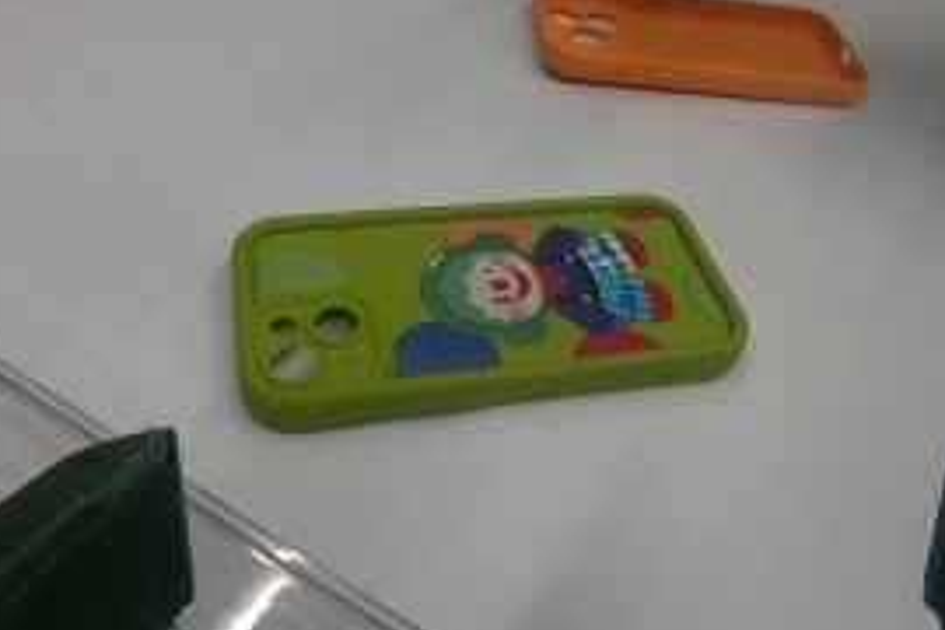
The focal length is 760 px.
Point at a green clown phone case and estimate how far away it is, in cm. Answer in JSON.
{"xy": [425, 309], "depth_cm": 22.1}
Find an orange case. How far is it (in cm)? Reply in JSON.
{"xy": [628, 36], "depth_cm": 35.8}
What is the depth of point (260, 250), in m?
0.229
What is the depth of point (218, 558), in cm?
17.8
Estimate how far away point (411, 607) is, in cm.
17.6
